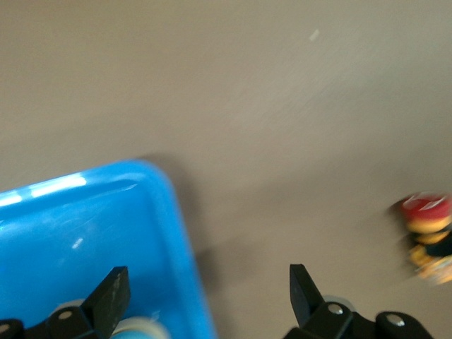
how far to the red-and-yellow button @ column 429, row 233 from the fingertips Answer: Around 8.4 in to the red-and-yellow button @ column 429, row 233.
